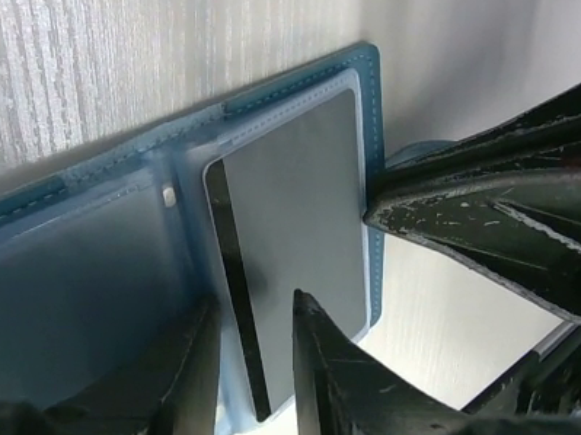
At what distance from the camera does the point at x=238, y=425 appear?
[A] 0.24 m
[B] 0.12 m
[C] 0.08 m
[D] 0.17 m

D

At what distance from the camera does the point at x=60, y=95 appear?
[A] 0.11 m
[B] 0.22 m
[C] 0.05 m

A

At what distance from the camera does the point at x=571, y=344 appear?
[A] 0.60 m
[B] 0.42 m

B

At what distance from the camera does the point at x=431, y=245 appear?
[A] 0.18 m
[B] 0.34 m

A

